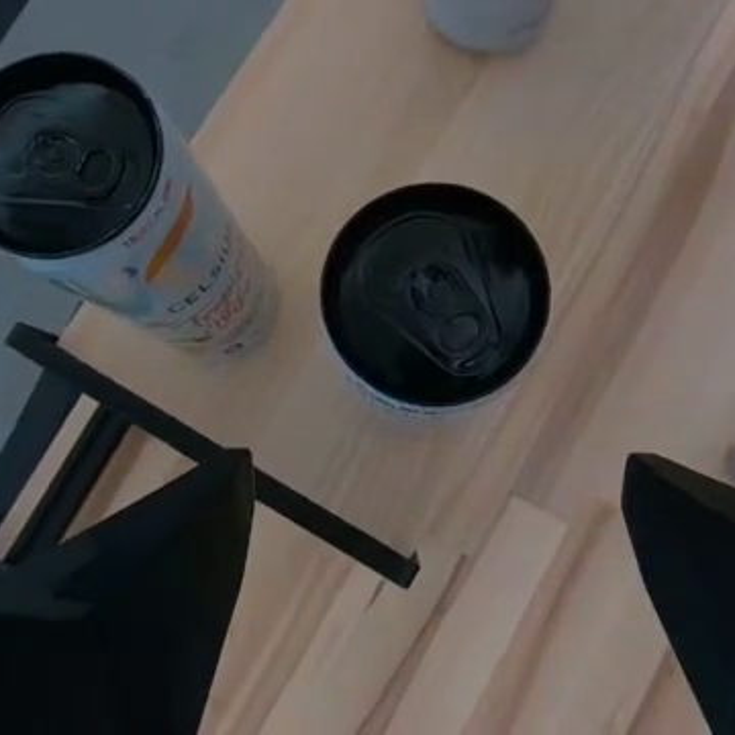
Vertical offset of the dark-topped can near column 80, row 186 w.r.t. gripper axis, end-effector frame. (Unit: m) Return JSON. Positive means down. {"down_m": -0.04}
I need to know whether the black leg near column 31, row 339 is less than 0.5 m from the hand's fingertips. Return JSON. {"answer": true}
Would the hand remain short of the dark-topped can near column 80, row 186 following a 0.2 m forward move along its axis? Return JSON. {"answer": false}
From the wrist camera, does the dark-topped can near column 80, row 186 show up left or right of the gripper? Return JSON. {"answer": "left"}
